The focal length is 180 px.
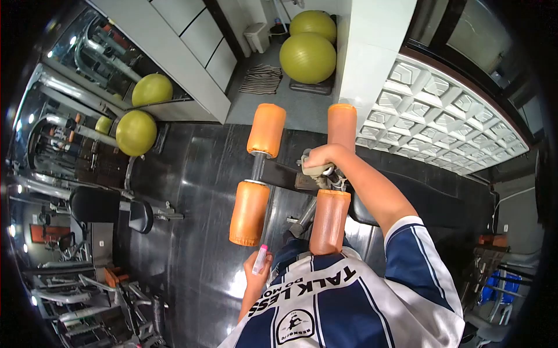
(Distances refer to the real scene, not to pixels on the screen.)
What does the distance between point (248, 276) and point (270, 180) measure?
0.370 meters

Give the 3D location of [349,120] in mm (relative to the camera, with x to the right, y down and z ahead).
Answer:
(279, -240, 617)

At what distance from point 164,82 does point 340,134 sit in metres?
1.897

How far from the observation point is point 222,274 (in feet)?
4.638

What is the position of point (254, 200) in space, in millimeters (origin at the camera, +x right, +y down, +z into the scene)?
(-83, 65, 639)

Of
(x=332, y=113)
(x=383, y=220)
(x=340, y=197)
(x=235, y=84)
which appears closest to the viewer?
(x=383, y=220)

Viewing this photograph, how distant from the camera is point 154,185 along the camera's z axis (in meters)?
1.692

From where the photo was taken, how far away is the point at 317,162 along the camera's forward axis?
475mm

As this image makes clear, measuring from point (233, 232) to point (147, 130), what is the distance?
1.595 m

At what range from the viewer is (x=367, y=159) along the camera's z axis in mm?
1405

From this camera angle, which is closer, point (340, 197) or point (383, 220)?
point (383, 220)

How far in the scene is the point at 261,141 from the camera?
667mm

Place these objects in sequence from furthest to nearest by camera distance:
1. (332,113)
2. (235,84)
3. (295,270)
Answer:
(235,84) > (332,113) > (295,270)

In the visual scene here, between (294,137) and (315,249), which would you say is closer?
(315,249)

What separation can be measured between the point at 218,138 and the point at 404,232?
1.665 meters

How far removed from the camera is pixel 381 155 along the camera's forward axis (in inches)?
53.37

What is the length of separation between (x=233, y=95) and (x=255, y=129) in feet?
4.258

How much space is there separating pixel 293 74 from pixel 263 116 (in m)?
0.892

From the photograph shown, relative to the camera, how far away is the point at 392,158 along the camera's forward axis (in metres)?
1.336

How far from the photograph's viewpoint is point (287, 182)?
746 millimetres

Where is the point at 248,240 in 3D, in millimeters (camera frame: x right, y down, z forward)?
(-103, 207, 616)

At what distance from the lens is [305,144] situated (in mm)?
1507
